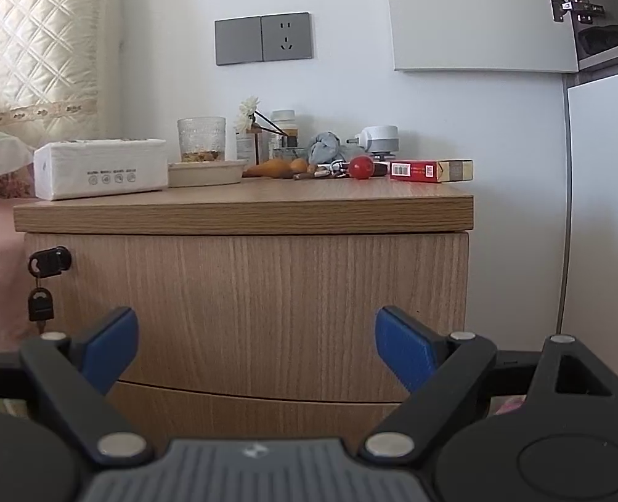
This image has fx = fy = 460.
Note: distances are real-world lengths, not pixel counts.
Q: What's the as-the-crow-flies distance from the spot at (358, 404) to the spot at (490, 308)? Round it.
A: about 54 centimeters
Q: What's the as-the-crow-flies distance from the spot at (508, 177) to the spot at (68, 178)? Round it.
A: about 70 centimeters
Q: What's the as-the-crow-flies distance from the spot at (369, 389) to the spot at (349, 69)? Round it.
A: about 58 centimeters
